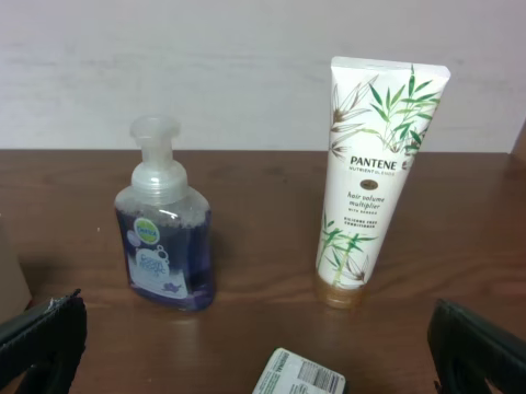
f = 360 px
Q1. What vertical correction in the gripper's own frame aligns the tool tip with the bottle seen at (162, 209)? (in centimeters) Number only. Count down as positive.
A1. 4.7

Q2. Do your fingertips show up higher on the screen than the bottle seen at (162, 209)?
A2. no

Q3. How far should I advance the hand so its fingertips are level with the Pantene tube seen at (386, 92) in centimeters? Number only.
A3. 16.3

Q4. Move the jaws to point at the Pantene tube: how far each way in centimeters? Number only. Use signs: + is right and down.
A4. 8.4, -3.7

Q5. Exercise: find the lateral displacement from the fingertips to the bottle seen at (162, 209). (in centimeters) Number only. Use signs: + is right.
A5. -6.7

